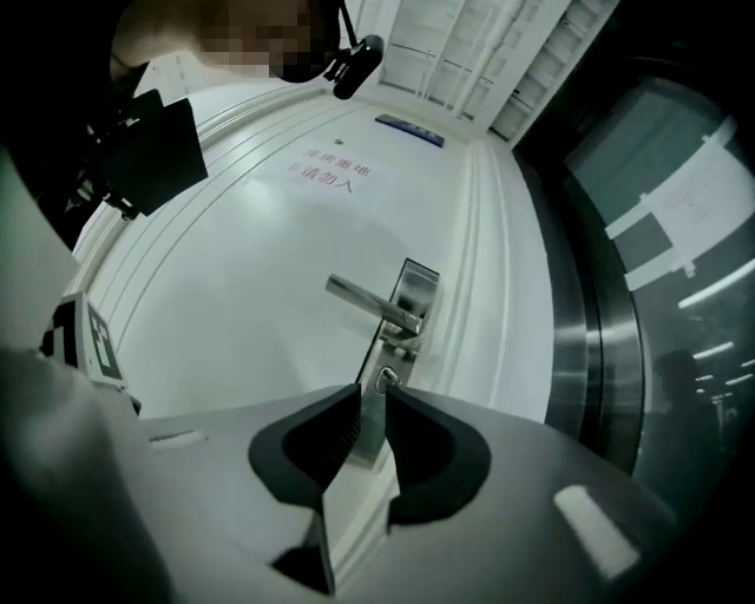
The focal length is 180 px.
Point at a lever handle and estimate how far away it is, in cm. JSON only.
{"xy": [342, 288], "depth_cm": 19.7}
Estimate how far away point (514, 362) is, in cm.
25.7
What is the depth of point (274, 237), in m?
0.277
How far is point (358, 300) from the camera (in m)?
0.202
